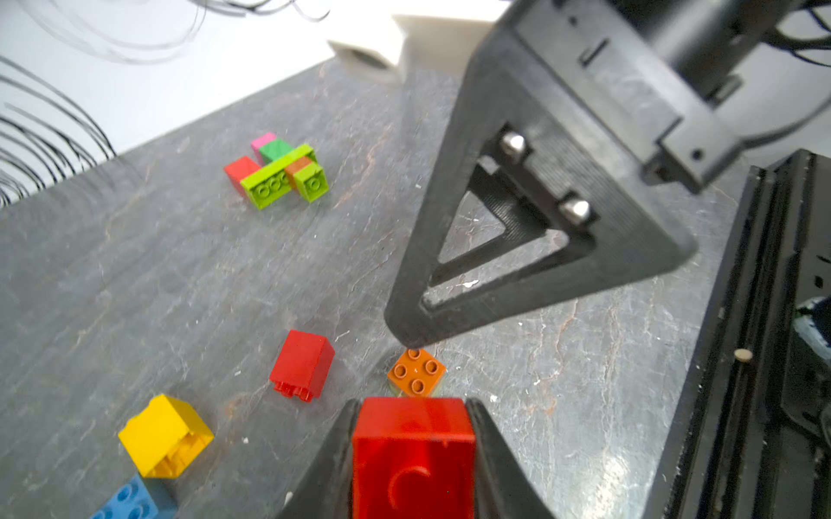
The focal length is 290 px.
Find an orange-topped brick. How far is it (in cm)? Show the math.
Pixel: (417, 373)
Edge pixels: (397, 360), (435, 387)
Size in the image = √((435 - 397)² + (387 - 360)²) = 47 px
Real size ≈ 3.3 cm
Depth = focal length × real size / size in the image = 290 × 3.3 / 47 = 20.4 cm
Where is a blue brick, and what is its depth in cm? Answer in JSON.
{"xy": [143, 500], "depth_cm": 19.0}
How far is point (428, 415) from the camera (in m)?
0.08
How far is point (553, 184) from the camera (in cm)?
7.0
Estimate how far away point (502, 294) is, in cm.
8.4
